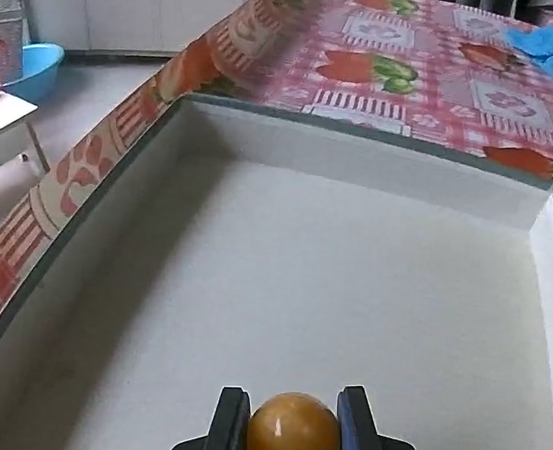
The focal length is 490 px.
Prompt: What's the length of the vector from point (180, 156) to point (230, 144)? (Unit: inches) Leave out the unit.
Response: 1.2

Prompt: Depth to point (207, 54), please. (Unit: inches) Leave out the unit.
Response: 13.7

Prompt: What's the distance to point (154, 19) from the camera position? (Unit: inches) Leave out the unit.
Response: 61.0

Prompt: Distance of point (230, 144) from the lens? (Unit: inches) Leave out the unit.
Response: 10.8

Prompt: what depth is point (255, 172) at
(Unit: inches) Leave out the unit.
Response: 10.7

